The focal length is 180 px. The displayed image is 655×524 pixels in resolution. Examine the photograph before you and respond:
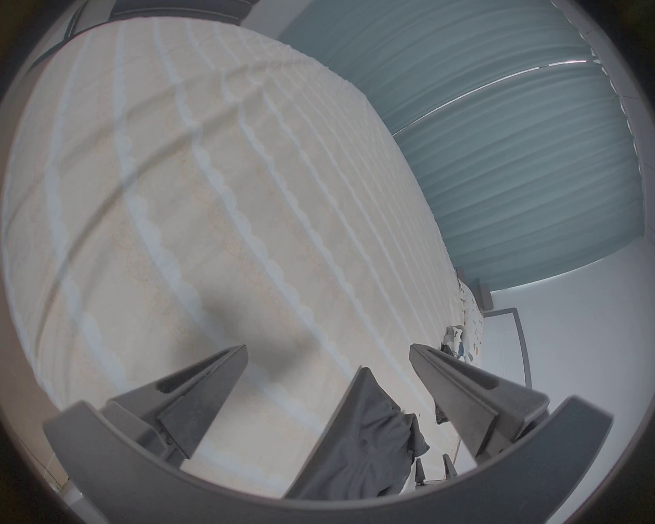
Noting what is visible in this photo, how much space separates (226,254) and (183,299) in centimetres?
5.1

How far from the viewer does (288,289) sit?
17.8 cm

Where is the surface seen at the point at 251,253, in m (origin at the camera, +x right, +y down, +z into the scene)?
(-0.071, -0.008, 0.159)

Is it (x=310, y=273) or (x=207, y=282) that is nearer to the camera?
(x=207, y=282)

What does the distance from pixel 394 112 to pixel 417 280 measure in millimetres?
1382

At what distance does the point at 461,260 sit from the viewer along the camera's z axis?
4.655ft

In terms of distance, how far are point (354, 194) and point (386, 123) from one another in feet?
4.401

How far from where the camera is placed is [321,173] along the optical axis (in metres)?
0.269

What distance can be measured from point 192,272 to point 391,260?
0.348 m

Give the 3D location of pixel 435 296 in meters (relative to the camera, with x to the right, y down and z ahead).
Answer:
(0.395, 0.125, 0.578)

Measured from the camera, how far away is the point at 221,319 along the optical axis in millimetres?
125

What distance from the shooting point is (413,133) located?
1.098m

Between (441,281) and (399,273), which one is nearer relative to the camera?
(399,273)

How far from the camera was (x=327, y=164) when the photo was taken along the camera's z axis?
28.9cm

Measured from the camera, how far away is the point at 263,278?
0.161m

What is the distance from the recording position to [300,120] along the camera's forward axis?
270 millimetres

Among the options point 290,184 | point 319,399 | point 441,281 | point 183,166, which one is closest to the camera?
point 183,166

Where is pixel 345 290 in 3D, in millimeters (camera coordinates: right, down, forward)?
(26, 39, 239)

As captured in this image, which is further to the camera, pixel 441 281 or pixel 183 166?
pixel 441 281

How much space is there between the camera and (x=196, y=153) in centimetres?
13.4

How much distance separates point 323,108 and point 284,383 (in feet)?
1.783

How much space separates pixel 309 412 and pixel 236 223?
0.674 ft

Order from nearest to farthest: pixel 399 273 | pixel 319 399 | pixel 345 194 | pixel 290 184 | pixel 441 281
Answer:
1. pixel 319 399
2. pixel 290 184
3. pixel 345 194
4. pixel 399 273
5. pixel 441 281
